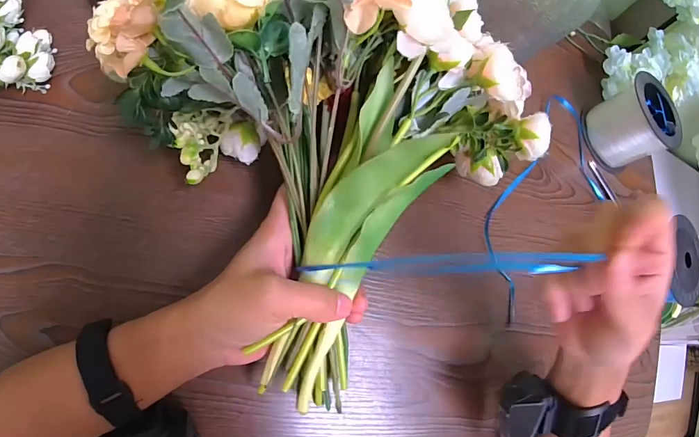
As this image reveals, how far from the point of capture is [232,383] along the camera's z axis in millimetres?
285

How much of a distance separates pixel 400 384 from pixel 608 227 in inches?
8.20

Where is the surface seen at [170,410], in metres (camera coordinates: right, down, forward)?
(-0.114, 0.123, 0.239)

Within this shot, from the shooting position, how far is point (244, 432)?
0.919 ft

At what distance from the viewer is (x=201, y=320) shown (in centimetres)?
23.2

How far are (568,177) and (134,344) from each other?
430 mm

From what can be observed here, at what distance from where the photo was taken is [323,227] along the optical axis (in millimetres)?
248

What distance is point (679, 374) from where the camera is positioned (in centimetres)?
113.6

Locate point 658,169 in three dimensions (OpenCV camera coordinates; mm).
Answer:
(638, -113, 707)

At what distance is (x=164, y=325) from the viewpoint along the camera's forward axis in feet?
0.755

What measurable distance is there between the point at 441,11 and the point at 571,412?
27.2 centimetres

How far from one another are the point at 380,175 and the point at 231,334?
12.3 centimetres

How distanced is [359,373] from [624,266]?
210 mm

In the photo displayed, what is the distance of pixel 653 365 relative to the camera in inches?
16.11

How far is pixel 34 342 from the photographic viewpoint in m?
0.246

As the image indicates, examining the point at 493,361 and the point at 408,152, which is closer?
the point at 408,152

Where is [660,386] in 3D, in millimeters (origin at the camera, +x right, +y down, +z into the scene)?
(1072, 520, 1075)

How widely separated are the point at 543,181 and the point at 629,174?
0.533 feet

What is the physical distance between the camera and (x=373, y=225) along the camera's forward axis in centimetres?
26.6
